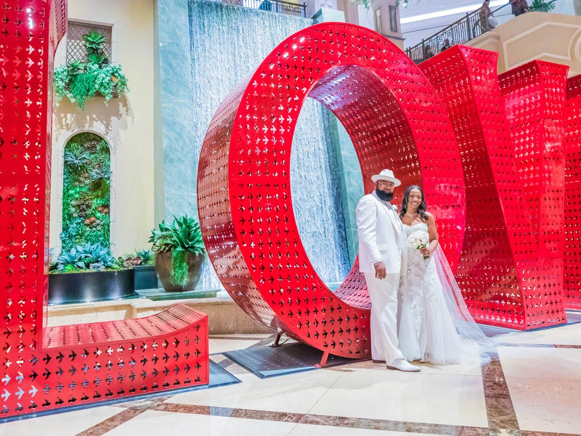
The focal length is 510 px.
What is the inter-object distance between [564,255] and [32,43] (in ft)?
20.9

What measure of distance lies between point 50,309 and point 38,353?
324 cm

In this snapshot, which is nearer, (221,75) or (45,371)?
(45,371)

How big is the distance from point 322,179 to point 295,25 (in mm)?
3310

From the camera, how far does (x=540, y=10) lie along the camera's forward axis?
11175 mm

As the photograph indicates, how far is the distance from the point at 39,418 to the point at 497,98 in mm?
4828

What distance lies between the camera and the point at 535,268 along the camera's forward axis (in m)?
5.19

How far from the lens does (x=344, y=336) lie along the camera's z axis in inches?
164

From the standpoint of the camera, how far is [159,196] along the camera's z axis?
8.12m

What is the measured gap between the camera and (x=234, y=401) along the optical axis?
3222 mm

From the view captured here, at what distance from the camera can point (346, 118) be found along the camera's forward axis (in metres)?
5.21

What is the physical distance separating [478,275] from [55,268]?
17.4 ft

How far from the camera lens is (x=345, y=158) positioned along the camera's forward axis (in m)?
9.54

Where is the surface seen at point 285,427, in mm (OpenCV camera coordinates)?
(-24, 1077, 2726)

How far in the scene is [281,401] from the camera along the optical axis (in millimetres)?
3193

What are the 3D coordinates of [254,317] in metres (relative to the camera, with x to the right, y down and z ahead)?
(-0.30, 0.81, 4.28)

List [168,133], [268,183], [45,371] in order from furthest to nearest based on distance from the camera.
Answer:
1. [168,133]
2. [268,183]
3. [45,371]

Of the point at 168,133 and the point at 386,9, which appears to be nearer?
the point at 168,133

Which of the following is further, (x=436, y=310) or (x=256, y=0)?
(x=256, y=0)

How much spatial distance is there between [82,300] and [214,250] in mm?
3171

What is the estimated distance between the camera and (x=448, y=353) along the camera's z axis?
3.97 meters

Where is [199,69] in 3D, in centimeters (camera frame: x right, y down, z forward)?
(-165, -271, 896)

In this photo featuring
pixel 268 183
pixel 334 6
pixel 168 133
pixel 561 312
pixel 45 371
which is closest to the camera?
pixel 45 371
